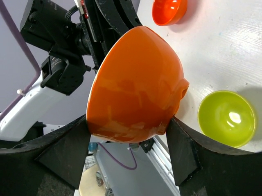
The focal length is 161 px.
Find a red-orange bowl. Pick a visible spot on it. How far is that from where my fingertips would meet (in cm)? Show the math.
Where the fingertips would meet: at (128, 117), depth ≈ 14.9 cm
Red-orange bowl: at (169, 10), depth ≈ 46.6 cm
Forward = object depth − fingertip depth = 46.6 − 14.9 = 31.7 cm
Right of the fingertips ≈ 10.8 cm
Down from the fingertips ≈ -27.3 cm
Total distance = √(forward² + right² + down²) = √(31.7² + 10.8² + (-27.3)²) = 43.2 cm
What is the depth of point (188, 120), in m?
0.44
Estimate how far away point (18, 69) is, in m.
0.60
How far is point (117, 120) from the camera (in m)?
0.11
